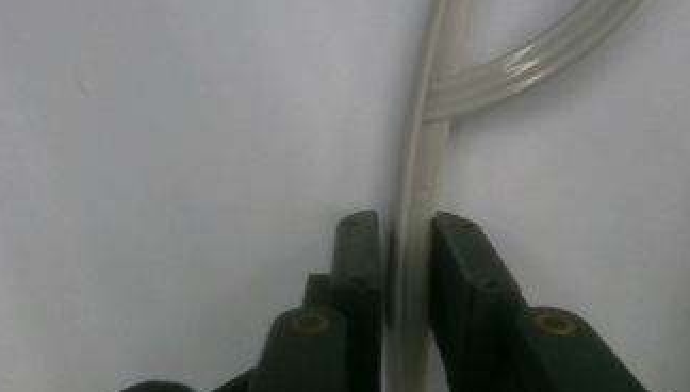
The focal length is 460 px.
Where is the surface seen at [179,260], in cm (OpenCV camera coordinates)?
(-4.0, 1.6, 11.5)

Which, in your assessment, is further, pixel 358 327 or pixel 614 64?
pixel 614 64

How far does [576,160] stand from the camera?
10.8 centimetres

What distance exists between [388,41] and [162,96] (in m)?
0.06

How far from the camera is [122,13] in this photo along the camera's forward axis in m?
0.12

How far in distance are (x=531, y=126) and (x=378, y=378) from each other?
0.07 m

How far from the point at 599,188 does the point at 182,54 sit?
108 millimetres

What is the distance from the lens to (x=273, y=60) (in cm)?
11.8

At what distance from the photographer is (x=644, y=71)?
109 mm

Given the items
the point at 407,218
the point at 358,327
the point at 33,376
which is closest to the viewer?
the point at 358,327

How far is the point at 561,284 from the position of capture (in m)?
0.10

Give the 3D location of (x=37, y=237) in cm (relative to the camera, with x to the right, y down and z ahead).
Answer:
(-7.8, 1.1, 11.9)

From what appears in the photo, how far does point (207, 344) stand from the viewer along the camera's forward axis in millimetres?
111

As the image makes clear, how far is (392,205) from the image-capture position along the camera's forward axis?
0.322 ft

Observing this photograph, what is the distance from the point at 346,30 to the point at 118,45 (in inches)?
2.32

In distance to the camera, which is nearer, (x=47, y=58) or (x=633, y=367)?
(x=633, y=367)

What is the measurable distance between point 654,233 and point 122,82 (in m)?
0.14

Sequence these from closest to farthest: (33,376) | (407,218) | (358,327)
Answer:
1. (358,327)
2. (407,218)
3. (33,376)

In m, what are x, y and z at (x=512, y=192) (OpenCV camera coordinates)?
(0.040, -0.001, 0.109)

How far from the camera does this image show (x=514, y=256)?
0.11 metres

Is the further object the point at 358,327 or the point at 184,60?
the point at 184,60

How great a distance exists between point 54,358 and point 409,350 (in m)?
0.09

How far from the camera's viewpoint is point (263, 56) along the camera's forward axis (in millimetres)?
119
